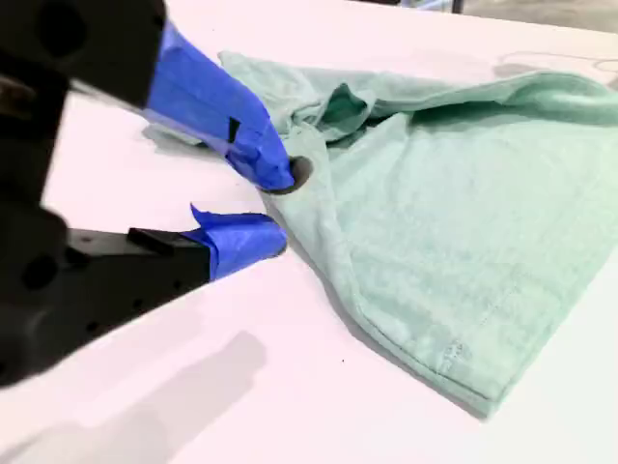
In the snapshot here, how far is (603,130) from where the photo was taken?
24.2 cm

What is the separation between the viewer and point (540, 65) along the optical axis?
33.6 cm

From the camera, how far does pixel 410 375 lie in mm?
137

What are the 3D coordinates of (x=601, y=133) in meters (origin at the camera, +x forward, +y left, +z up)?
(0.239, -0.152, 0.056)

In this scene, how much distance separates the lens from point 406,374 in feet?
0.449

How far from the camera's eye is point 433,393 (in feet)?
0.432

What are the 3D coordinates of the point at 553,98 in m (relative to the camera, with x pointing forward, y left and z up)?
(0.246, -0.129, 0.080)

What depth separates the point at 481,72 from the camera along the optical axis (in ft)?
1.084

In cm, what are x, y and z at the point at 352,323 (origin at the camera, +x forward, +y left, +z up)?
(15.2, -0.8, -4.0)

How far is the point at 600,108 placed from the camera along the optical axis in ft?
0.796

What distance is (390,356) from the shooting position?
0.142m

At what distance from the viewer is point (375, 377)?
0.447 ft
